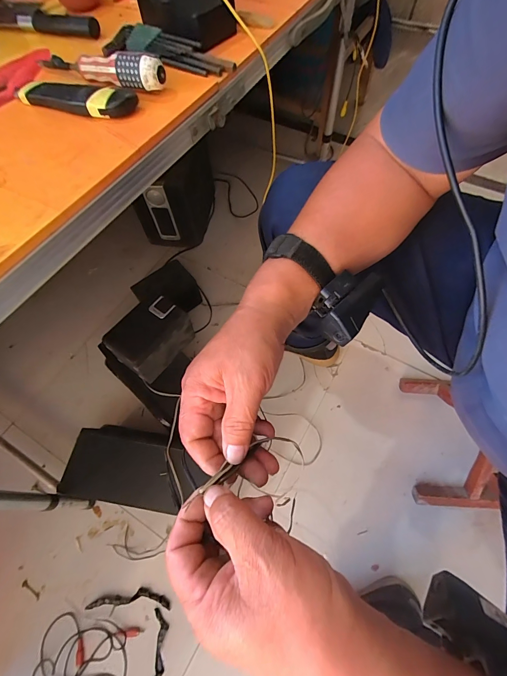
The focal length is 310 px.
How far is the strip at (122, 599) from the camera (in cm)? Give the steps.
Edges: (85, 607), (170, 607)
Actual span parallel to the image plane ~ 15.9 cm
Span in the image = 170 - 85 = 85 px
Distance = focal length * actual span / span in the image = 310 * 15.9 / 85 = 58.0 cm
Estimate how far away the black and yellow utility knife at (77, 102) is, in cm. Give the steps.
Edges: (16, 94), (138, 105)
Actual span parallel to the image plane ~ 13.8 cm
Span in the image = sqrt((138 - 16)**2 + (105 - 94)**2) = 122 px
Distance = focal length * actual span / span in the image = 310 * 13.8 / 122 = 35.1 cm
